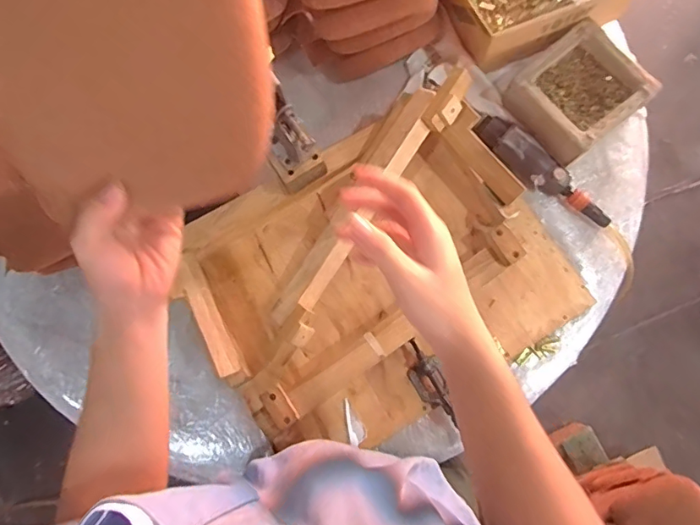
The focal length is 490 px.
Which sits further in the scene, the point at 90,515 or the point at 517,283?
the point at 517,283

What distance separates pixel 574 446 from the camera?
4.341ft

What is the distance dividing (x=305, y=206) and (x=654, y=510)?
0.937 metres

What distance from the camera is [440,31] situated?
2.681 feet

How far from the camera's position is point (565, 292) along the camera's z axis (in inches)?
30.03

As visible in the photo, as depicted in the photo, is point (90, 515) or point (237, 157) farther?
point (237, 157)

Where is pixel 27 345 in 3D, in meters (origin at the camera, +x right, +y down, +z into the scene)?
(-0.511, 0.132, 0.778)

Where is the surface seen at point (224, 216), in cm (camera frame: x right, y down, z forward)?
(-19.2, -7.0, 75.1)

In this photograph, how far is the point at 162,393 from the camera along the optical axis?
0.463 metres

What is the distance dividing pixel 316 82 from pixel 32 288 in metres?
0.577

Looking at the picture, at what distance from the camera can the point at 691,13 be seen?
5.991 feet

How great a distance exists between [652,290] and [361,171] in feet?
4.782

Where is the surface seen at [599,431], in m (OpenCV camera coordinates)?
(0.752, 0.507, 1.477)

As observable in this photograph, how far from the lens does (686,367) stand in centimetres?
151.0

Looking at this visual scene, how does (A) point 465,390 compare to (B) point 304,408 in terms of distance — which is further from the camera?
(B) point 304,408

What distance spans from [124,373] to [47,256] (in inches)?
15.21

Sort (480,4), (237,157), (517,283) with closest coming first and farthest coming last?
(237,157) → (517,283) → (480,4)

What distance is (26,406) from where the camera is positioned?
1.653 m

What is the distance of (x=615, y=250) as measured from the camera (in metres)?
0.785

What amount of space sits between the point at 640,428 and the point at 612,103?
1.126m

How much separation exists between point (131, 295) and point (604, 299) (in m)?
0.700

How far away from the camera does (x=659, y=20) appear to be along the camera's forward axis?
6.003 ft

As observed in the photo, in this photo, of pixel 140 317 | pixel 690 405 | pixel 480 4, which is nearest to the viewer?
pixel 140 317
